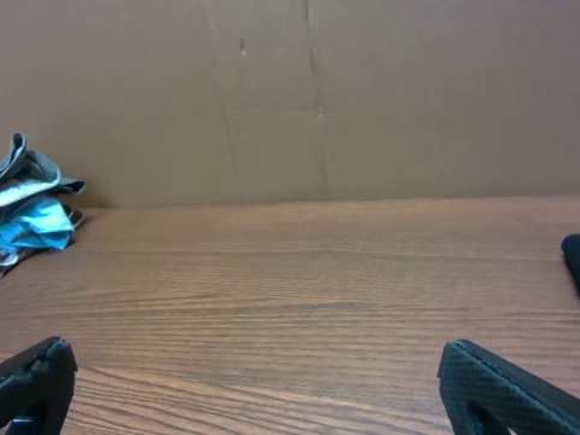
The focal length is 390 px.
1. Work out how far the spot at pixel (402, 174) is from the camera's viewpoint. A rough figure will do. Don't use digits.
sixty-two centimetres
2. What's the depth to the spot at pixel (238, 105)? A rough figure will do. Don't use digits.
sixty-one centimetres
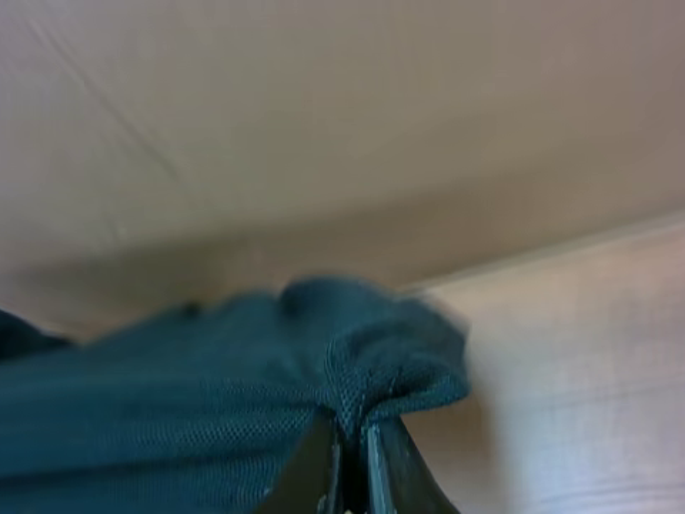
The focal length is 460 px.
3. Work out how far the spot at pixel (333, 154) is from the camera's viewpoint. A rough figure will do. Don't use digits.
forty-four centimetres
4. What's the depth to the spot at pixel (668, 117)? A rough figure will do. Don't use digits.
forty-three centimetres
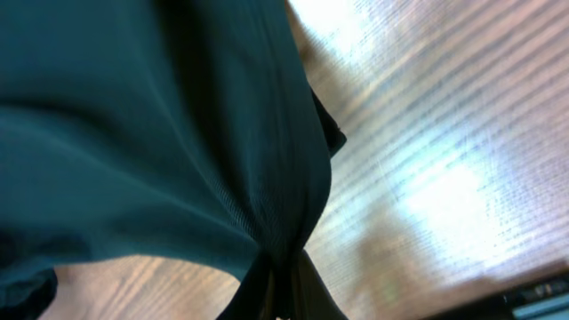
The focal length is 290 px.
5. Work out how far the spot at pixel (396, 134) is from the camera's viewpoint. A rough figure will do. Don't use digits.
twenty-one centimetres
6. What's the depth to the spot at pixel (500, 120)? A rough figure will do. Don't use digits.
nineteen centimetres
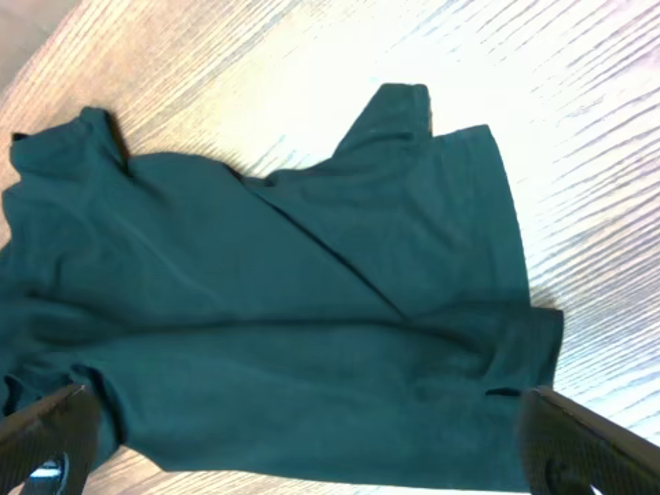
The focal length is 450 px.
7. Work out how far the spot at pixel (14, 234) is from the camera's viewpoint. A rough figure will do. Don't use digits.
forty-four centimetres
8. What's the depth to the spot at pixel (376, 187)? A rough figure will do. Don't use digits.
thirty-five centimetres
